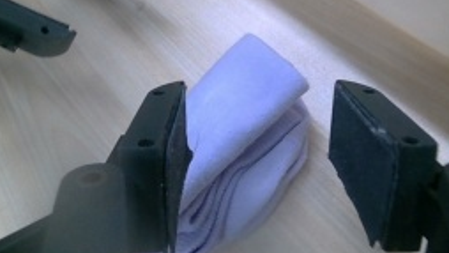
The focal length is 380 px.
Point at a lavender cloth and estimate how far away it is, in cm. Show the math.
Location: (248, 119)
Edge pixels: (216, 246), (267, 46)
Size in the image = √((267 - 216)² + (246 - 46)²) = 206 px
True size ≈ 7.9 cm
Depth = focal length × true size / size in the image = 380 × 7.9 / 206 = 14.6 cm
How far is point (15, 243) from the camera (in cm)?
6.2
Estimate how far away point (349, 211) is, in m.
0.142
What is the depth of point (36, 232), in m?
0.063
